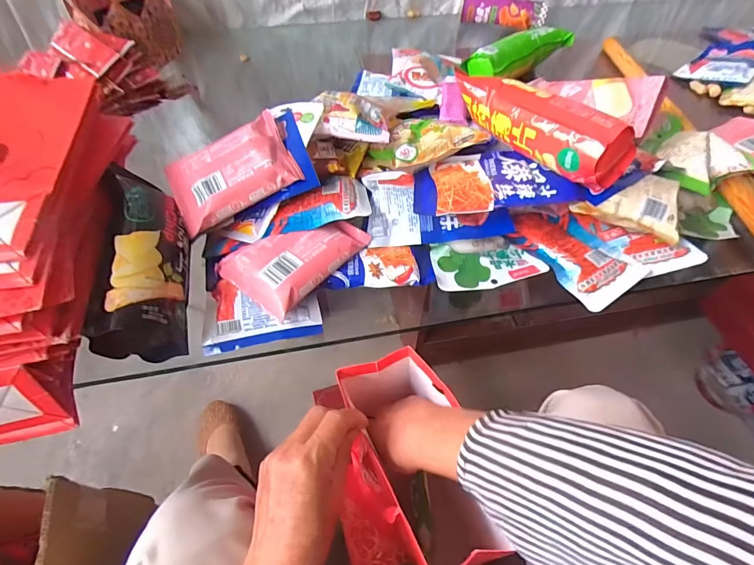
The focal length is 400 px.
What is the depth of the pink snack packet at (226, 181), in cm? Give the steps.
Endpoints: (176, 202), (284, 144)
Actual size ≈ 13.8 cm
Size in the image = √((284 - 176)² + (202 - 144)²) = 123 px
Distance = focal length × actual size / size in the image = 400 × 13.8 / 123 = 44.9 cm
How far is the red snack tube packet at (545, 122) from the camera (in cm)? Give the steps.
Endpoints: (455, 74), (634, 158)
Actual size ≈ 22.3 cm
Size in the image = √((634 - 455)² + (158 - 74)²) = 198 px
Distance = focal length × actual size / size in the image = 400 × 22.3 / 198 = 45.1 cm
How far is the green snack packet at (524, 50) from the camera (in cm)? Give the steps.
Endpoints: (470, 75), (571, 31)
Actual size ≈ 18.7 cm
Size in the image = √((571 - 470)² + (75 - 31)²) = 110 px
Distance = focal length × actual size / size in the image = 400 × 18.7 / 110 = 68.0 cm
